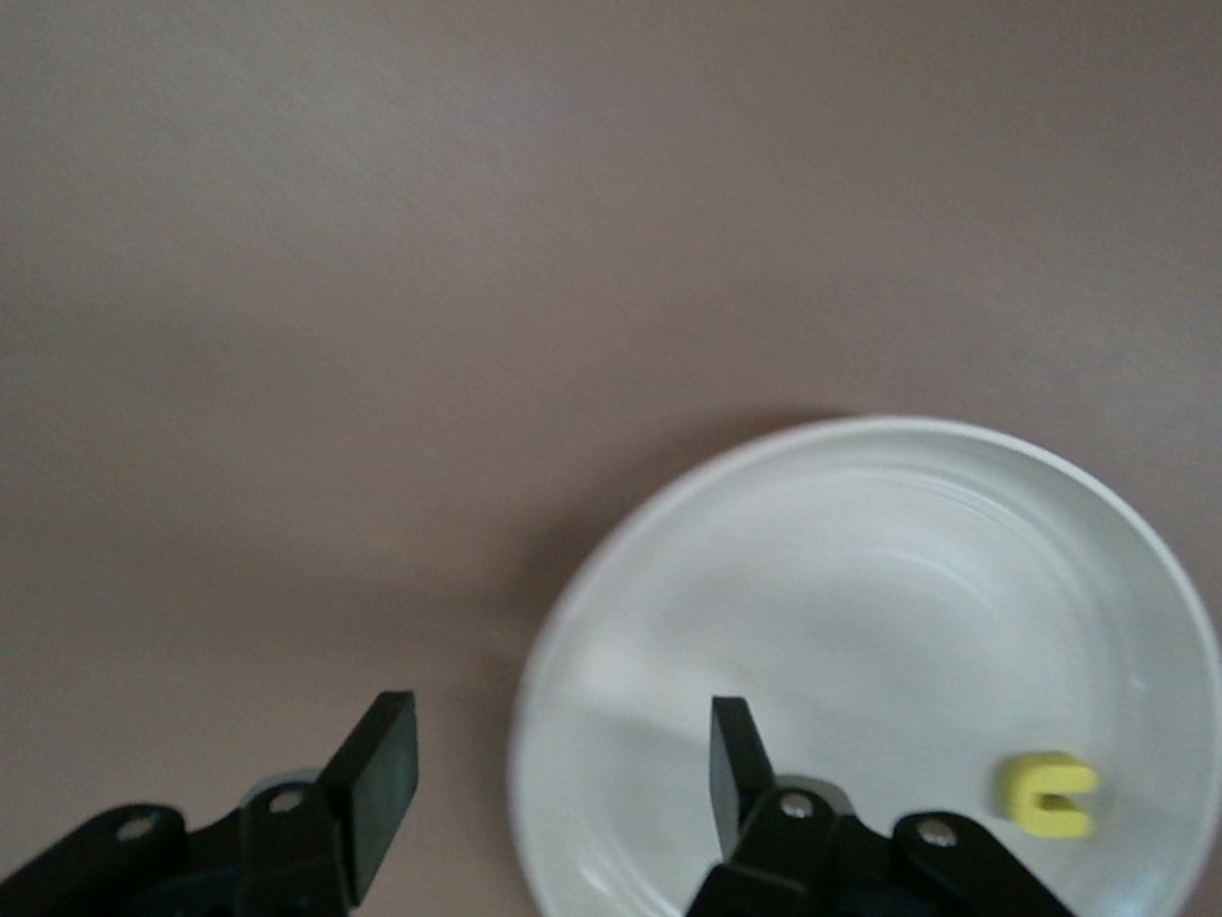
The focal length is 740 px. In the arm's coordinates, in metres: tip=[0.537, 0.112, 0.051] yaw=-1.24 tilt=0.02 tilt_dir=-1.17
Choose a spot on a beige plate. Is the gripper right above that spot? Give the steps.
Beige plate: pixel (860, 554)
Going straight down, the gripper lands at: (572, 662)
Gap right in the picture ≈ 0.084 m
Gap up in the picture ≈ 0.026 m
Picture right, in the arm's axes = (cos(yaw), sin(yaw)) = (cos(-1.24), sin(-1.24)) = (0.325, -0.946)
Picture up, in the arm's axes = (-sin(yaw), cos(yaw)) = (0.946, 0.325)
Move = gap right * picture right + gap up * picture up = 0.084 * (0.325, -0.946) + 0.026 * (0.946, 0.325) = (0.052, -0.071) m
Goal = tip + move = (0.537, 0.112) + (0.052, -0.071) = (0.589, 0.041) m
Distance to move = sqrt(0.052^2 + (-0.071)^2) = 0.088 m
Lined up (within 0.02 m)? 0.088 >= 0.02, so no
